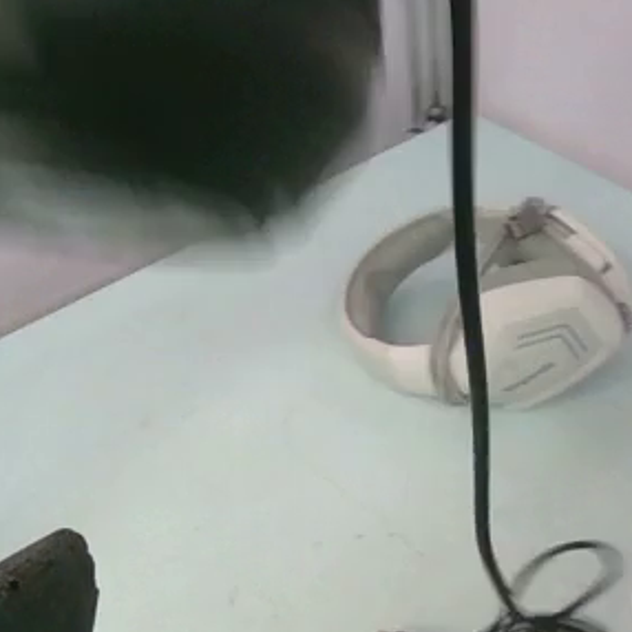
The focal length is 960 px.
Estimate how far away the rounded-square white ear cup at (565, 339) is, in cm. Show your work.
Actual size ≈ 9.0 cm
Opposite edges: (487, 346), (624, 335)
Size in pixels = √((624 - 487)² + (346 - 335)²) = 137 px
Distance from the camera = focal length · actual size / size in pixels = 960 · 9.0 / 137 = 63.1 cm
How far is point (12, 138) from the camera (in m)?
0.12
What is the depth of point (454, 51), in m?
0.90
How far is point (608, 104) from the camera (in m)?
0.81
